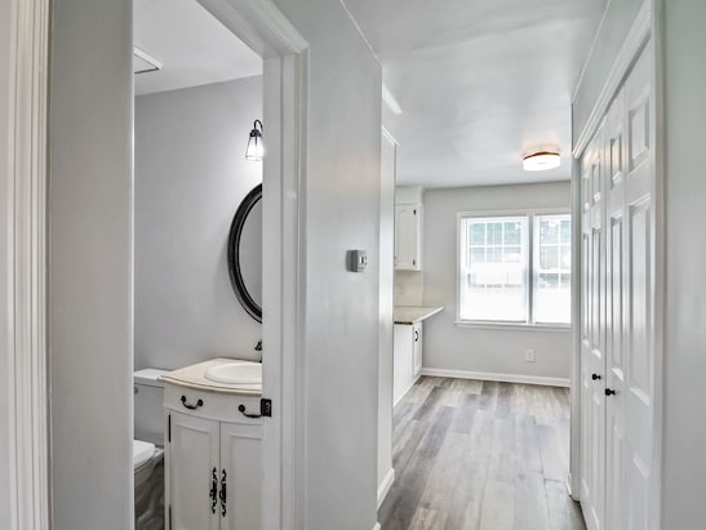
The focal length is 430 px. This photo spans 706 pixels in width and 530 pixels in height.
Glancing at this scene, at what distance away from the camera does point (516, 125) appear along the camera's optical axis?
10.1 ft

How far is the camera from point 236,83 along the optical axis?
2.39 metres

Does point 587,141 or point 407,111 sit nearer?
point 587,141

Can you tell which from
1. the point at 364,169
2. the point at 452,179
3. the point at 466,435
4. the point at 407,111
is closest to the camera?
the point at 364,169

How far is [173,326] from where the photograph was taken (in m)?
2.50

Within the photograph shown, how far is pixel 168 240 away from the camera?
253 cm

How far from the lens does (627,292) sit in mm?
1399

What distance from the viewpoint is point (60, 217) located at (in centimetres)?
63

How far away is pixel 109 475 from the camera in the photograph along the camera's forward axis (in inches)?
27.6

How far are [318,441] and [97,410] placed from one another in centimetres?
91

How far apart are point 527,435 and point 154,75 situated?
3745 mm

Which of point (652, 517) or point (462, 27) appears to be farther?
point (462, 27)

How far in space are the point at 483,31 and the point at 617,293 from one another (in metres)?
1.22

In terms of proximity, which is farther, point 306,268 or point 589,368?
point 589,368

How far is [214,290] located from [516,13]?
1.95 metres

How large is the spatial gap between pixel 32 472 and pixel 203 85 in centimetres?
233

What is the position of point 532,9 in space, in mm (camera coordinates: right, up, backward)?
(700, 992, -1684)

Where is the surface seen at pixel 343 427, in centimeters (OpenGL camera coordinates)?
(-4, -66, -171)

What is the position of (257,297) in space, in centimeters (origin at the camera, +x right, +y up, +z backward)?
(-51, -18, -229)

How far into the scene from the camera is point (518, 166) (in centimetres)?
434

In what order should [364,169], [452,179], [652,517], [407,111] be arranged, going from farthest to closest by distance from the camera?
[452,179], [407,111], [364,169], [652,517]

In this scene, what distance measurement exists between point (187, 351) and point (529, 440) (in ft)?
9.11

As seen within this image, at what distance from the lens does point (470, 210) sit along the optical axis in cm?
542
